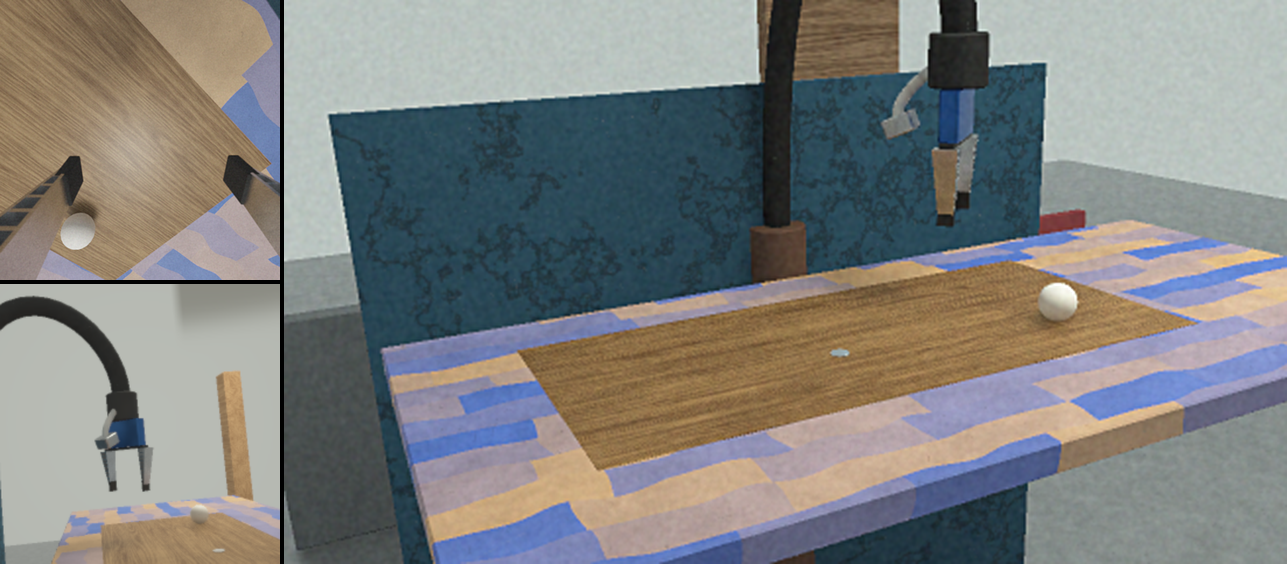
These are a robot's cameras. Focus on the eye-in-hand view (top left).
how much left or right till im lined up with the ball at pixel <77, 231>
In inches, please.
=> 3.3 to the left
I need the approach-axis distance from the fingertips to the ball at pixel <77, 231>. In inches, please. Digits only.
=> 2.2
